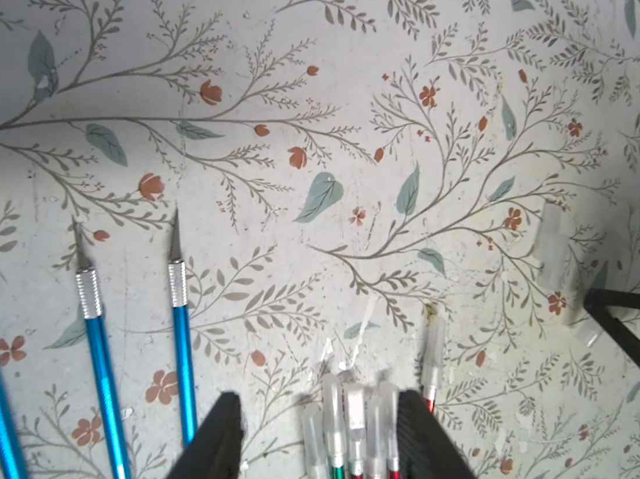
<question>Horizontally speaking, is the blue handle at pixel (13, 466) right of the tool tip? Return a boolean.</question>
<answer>False</answer>
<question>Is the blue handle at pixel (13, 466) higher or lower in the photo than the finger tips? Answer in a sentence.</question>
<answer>The blue handle at pixel (13, 466) is lower in the photo.</answer>
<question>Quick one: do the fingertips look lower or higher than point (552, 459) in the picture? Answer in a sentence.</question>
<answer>The fingertips are higher in the picture.</answer>
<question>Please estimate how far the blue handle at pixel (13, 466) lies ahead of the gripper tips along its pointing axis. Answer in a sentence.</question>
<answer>Counting only the direction the gripper points, the blue handle at pixel (13, 466) is ahead of the jaw tips by 35 mm.</answer>
